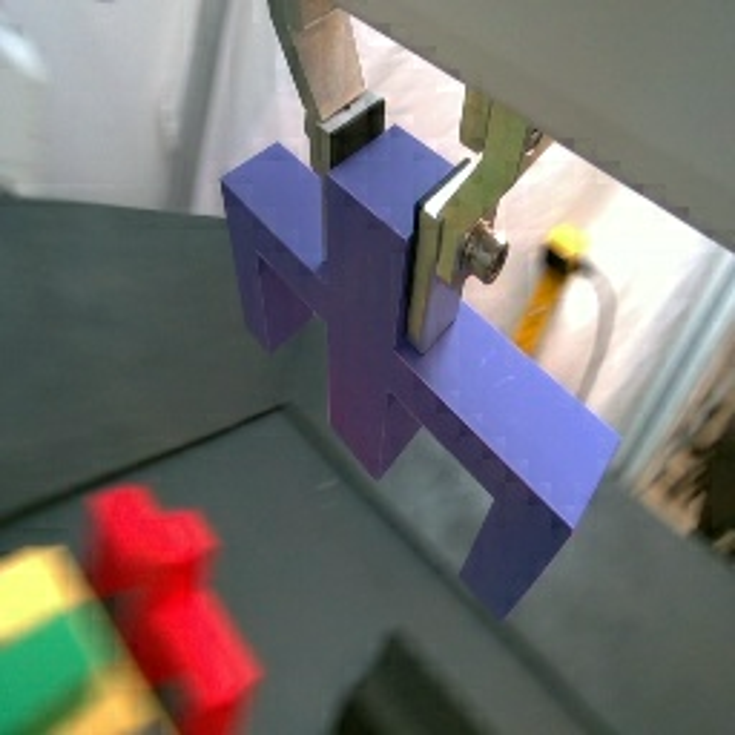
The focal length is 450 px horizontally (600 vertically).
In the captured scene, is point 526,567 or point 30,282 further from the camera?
point 30,282

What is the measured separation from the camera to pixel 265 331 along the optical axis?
21.6 centimetres

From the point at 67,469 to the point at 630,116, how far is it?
0.474 m

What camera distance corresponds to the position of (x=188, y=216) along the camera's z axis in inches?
21.99

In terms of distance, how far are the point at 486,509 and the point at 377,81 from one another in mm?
517

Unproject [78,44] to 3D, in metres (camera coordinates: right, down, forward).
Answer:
(-0.458, -0.401, 0.729)

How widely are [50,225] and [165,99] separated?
0.509 meters

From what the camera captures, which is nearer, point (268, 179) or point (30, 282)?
point (268, 179)

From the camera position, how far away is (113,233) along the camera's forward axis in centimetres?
47.7

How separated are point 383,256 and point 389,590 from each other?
16.98 inches

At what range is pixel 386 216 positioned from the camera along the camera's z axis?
0.120m

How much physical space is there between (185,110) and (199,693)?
31.36 inches

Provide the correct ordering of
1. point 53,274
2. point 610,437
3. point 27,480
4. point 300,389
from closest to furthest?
point 610,437 < point 27,480 < point 53,274 < point 300,389

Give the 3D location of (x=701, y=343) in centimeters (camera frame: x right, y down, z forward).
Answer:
(45.1, -2.7, 58.5)

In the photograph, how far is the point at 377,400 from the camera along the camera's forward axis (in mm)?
163

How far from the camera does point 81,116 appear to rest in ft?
2.549

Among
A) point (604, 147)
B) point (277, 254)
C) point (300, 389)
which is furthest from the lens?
point (300, 389)

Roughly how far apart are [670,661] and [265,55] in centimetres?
84.9

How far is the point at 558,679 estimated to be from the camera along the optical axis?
48.2 centimetres

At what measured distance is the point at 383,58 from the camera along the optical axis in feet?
2.310

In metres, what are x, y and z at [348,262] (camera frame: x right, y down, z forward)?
(-0.003, -0.025, 0.138)

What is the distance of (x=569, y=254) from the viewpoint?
58.3 cm

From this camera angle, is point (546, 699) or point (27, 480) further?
point (546, 699)
